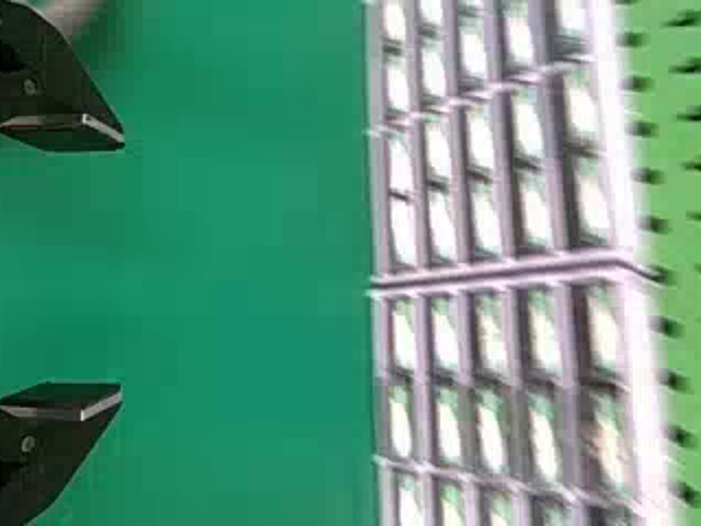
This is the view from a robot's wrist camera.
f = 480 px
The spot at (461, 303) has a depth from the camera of 16.5 inches.
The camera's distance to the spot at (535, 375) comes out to 14.6 inches.
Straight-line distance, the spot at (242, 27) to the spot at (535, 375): 14.5 inches.
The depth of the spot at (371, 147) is 20.0 inches.
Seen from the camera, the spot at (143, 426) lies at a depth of 11.3 inches.
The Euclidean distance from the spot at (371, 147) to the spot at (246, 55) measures 6.6 inches.
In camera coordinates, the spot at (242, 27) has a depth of 15.4 inches.
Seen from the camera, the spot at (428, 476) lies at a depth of 16.5 inches.
